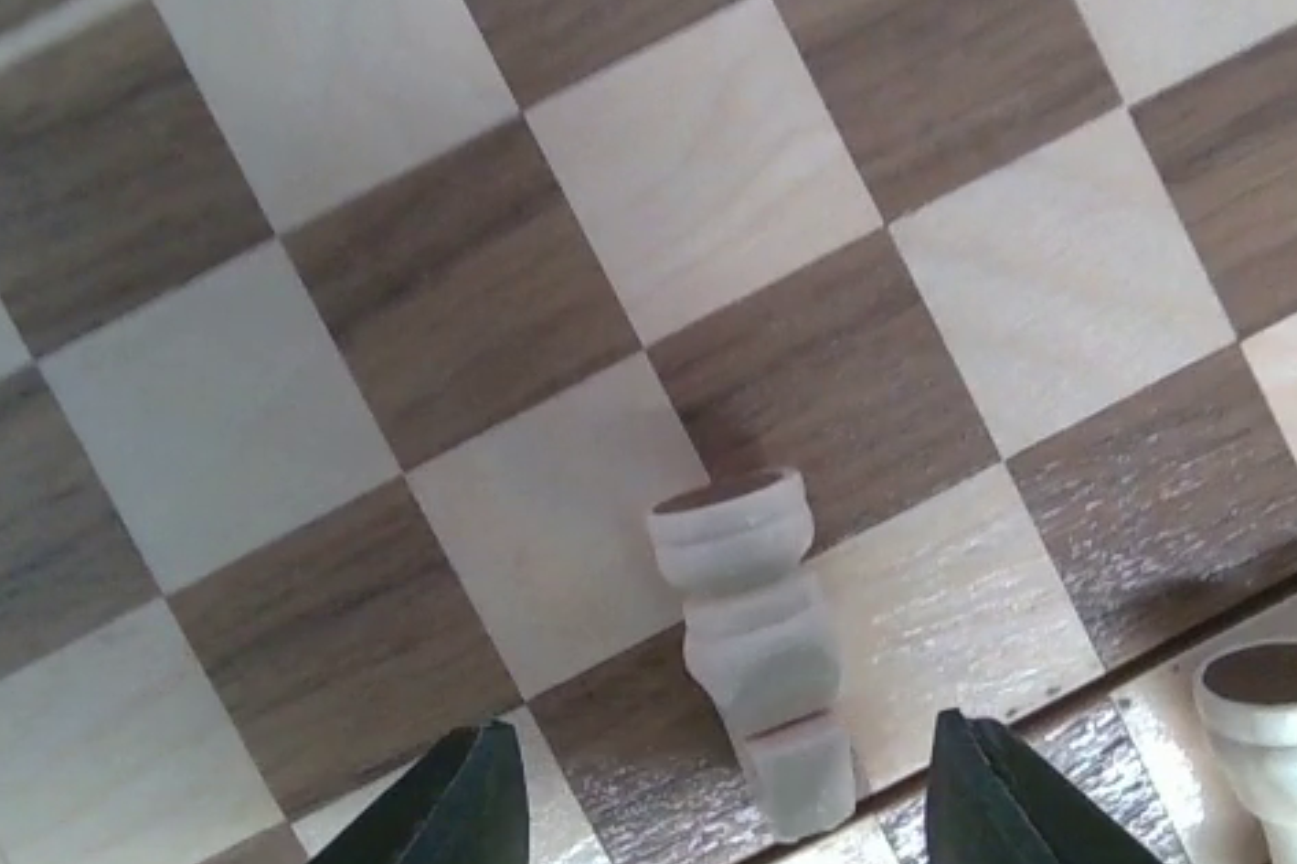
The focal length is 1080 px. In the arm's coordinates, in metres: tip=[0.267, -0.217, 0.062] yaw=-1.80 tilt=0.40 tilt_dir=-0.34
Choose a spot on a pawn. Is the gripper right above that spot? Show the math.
Pawn: at (1281, 706)
Spot straight below the gripper: (722, 713)
Error right in the image ≈ 0.057 m
Error up in the image ≈ 0.001 m
Image right, in the arm's axes = (cos(yaw), sin(yaw)) = (cos(-1.80), sin(-1.80)) = (-0.227, -0.974)
Image up, in the arm's axes = (-sin(yaw), cos(yaw)) = (0.974, -0.227)
Move = error right × image right + error up × image up = 0.057 × (-0.227, -0.974) + 0.001 × (0.974, -0.227) = (-0.012, -0.056) m
New position = tip + move = (0.267, -0.217) + (-0.012, -0.056) = (0.255, -0.273) m
Length of the move = √((-0.012)² + (-0.056)²) = 0.057 m
Lined up (within 0.02 m)? 0.057 ≥ 0.02, so no
